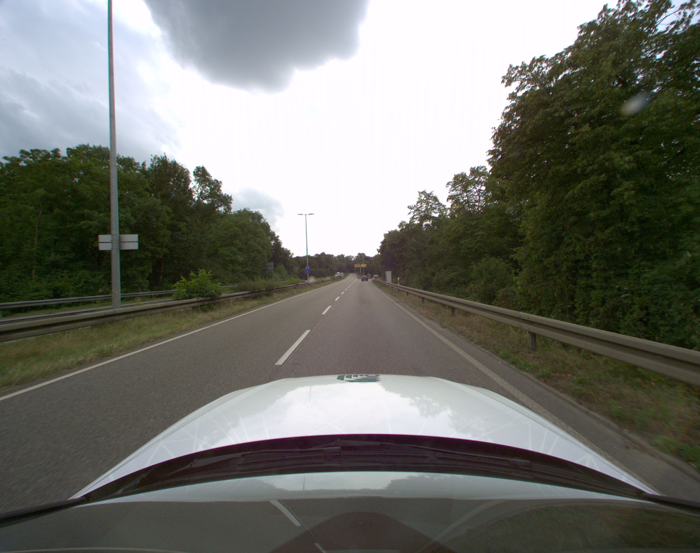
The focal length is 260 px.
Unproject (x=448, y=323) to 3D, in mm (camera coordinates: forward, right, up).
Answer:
(7359, 2642, -1358)

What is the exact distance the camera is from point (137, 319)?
24.8 ft

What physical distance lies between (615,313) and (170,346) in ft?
36.1

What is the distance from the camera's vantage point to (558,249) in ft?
28.1

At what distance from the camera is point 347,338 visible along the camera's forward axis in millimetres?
6281

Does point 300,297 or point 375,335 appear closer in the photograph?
point 375,335

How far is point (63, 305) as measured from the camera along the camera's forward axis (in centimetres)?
2055

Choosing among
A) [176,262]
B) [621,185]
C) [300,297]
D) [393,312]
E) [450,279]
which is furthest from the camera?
[176,262]

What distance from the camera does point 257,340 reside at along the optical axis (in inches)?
243

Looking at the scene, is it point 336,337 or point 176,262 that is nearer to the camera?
point 336,337

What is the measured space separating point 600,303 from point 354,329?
706cm

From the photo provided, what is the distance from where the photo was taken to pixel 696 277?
221 inches

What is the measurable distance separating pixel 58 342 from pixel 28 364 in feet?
3.98

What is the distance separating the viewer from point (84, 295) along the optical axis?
68.7 feet

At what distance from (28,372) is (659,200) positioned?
13.2 m

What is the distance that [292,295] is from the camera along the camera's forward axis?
20.9 meters

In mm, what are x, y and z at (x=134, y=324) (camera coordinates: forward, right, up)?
(7262, -6101, -1349)

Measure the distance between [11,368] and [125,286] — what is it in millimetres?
25603

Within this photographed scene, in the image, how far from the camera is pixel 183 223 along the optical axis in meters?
29.1

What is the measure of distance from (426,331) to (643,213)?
593 cm

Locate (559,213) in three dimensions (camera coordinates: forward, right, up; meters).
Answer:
(8.61, 6.74, 2.01)

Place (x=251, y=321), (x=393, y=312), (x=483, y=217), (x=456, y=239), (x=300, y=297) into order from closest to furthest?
1. (x=251, y=321)
2. (x=393, y=312)
3. (x=300, y=297)
4. (x=483, y=217)
5. (x=456, y=239)

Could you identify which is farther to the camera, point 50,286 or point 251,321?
point 50,286
